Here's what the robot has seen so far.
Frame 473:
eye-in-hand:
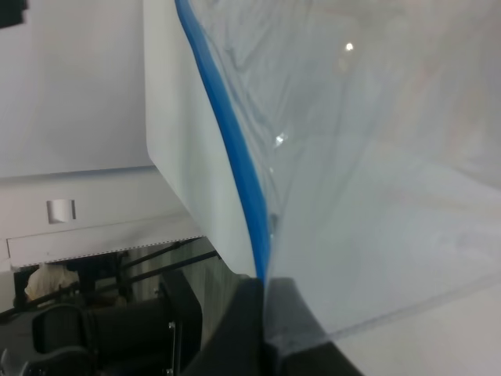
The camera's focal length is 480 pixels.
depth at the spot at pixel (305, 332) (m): 0.090
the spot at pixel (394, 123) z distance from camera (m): 0.291
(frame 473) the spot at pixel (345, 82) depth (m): 0.324
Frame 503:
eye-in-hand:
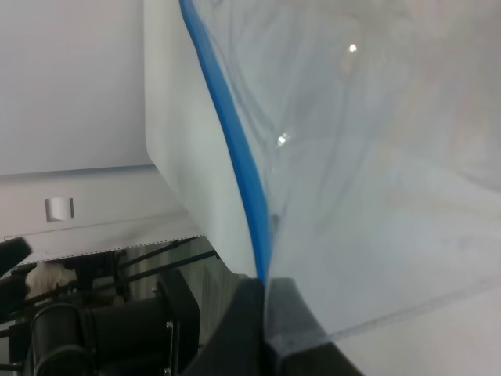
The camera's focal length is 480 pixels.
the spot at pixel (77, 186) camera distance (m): 1.210
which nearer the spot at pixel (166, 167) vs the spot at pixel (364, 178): spot at pixel (364, 178)
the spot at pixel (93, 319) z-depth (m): 0.530
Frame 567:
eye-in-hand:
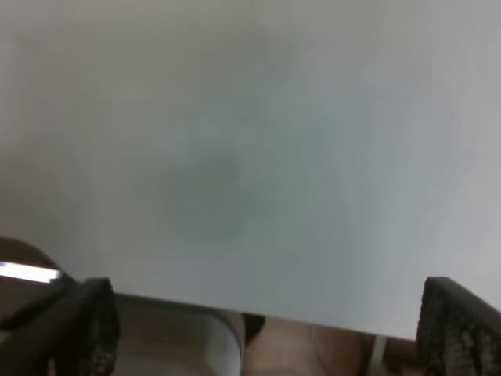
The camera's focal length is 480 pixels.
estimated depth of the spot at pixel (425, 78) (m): 0.297
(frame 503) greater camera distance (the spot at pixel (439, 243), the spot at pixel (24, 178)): spot at pixel (24, 178)
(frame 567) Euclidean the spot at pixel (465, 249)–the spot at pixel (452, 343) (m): 0.222
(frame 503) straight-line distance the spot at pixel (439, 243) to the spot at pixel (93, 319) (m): 0.400
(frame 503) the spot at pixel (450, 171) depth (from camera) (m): 0.257
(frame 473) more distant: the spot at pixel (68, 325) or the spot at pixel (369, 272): spot at pixel (68, 325)
